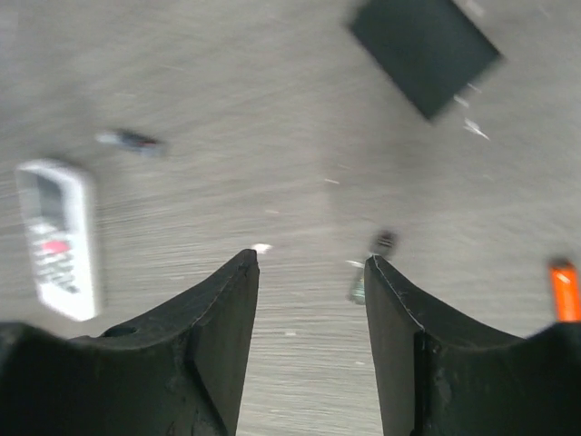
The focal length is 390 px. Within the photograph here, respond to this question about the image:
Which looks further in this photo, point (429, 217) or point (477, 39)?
point (429, 217)

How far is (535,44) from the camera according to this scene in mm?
152

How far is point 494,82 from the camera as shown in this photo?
6.42 inches

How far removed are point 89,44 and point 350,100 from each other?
6.98 inches

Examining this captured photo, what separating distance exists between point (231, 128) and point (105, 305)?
21.1cm

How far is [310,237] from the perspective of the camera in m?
0.23

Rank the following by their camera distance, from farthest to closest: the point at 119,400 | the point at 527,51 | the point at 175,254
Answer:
1. the point at 175,254
2. the point at 527,51
3. the point at 119,400

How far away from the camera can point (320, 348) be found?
0.841ft

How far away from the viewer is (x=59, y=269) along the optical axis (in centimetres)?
33.1

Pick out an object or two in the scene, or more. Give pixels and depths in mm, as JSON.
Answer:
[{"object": "dark battery", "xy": [379, 243], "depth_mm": 213}]

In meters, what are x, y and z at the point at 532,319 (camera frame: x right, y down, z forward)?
(0.122, 0.051, 0.189)

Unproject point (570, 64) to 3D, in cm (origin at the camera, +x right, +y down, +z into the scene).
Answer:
(11.3, -6.2, 14.9)

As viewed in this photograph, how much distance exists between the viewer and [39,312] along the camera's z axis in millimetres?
399

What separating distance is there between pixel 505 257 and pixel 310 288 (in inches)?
4.43

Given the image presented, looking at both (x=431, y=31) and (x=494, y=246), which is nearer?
(x=431, y=31)

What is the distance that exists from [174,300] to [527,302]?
0.17 meters

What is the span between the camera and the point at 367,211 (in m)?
0.21

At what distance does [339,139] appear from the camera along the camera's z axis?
0.20m
